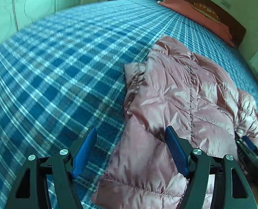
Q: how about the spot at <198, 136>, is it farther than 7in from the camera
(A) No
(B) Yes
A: (A)
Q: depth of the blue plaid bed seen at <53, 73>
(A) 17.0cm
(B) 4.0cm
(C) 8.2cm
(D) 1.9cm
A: (A)
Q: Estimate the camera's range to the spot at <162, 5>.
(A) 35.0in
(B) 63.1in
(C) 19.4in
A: (A)
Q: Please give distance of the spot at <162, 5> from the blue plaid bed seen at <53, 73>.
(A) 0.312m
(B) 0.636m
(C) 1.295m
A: (C)
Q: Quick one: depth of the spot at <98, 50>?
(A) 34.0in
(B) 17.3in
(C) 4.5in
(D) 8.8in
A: (D)
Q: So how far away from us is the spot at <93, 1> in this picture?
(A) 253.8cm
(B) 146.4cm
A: (B)
